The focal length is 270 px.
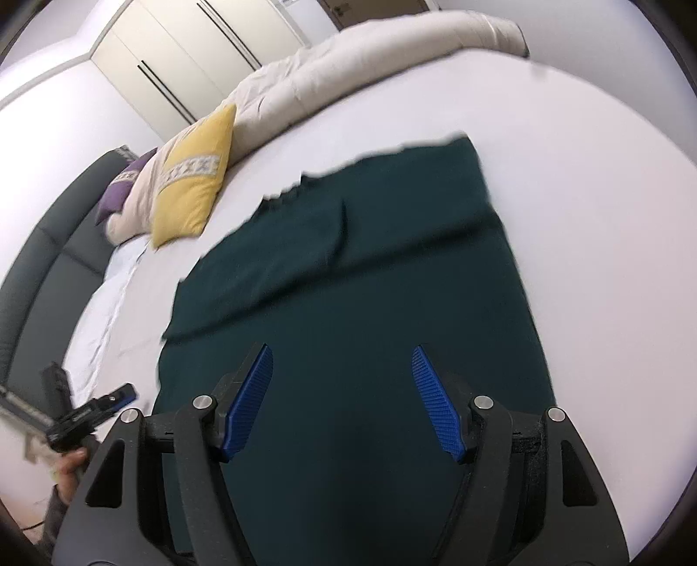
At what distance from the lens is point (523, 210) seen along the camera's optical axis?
0.692 feet

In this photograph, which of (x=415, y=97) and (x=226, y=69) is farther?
(x=226, y=69)

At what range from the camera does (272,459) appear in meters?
0.201

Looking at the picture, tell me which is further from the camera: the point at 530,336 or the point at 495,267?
the point at 495,267

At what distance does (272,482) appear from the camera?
0.187 metres

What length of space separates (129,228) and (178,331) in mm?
1101

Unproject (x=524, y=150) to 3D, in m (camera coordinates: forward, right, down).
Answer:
(0.241, 0.216, -0.160)

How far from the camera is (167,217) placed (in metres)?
0.731

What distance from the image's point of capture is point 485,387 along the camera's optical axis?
5.99 inches

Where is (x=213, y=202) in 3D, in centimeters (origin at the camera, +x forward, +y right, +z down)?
(72.4, -39.3, -24.8)

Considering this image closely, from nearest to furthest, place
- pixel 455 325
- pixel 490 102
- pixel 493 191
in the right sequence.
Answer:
pixel 455 325 → pixel 493 191 → pixel 490 102

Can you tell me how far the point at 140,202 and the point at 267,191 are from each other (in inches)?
39.06

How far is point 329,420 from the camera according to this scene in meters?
0.200

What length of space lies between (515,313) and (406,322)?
0.088m

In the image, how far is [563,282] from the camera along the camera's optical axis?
0.159 meters

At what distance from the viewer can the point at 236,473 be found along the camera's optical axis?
20.6cm

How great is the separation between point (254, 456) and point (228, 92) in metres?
2.712
